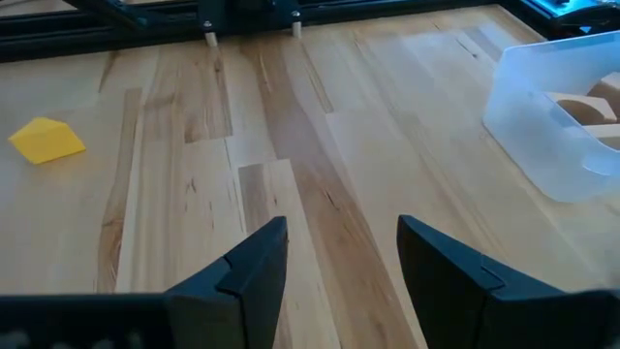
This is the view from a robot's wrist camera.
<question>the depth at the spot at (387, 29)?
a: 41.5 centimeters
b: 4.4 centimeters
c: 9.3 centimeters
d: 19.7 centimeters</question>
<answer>a</answer>
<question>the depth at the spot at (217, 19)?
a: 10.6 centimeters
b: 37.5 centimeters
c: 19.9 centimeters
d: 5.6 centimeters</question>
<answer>b</answer>
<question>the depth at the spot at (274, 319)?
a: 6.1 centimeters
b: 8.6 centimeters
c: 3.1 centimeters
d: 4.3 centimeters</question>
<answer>b</answer>
